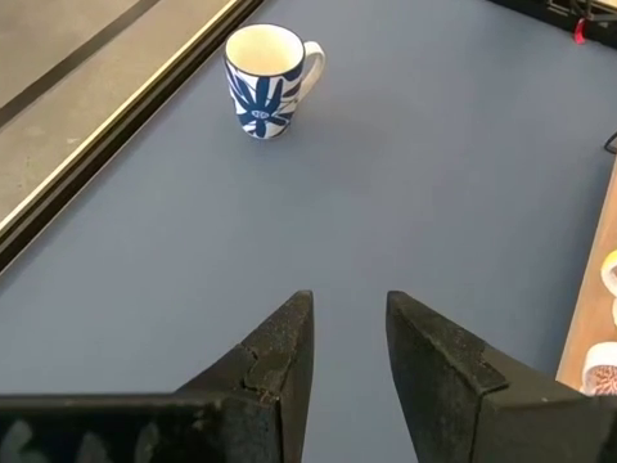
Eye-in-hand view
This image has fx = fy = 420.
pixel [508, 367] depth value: 0.066m
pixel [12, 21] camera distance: 1.822m
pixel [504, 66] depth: 0.606m
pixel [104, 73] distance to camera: 1.726m
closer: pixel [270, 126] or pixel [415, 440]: pixel [415, 440]
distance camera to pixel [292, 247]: 0.451m
